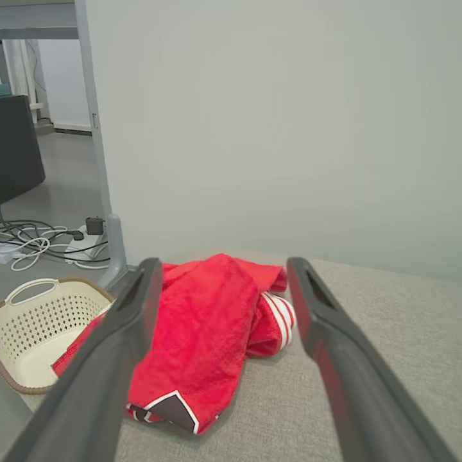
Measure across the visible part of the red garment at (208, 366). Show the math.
Real size: about 14.9 cm
Endpoints: (191, 430), (239, 259)
Size in the image = sqrt((239 - 191)^2 + (430 - 259)^2) = 178 px
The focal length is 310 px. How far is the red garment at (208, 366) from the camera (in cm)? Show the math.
Distance = focal length * real size / size in the image = 310 * 14.9 / 178 = 25.9 cm
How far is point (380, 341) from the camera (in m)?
0.325
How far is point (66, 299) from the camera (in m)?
0.791
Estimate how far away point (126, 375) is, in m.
0.072
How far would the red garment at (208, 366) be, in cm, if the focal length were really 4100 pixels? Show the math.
Distance = focal length * real size / size in the image = 4100 * 14.9 / 178 = 343.2 cm
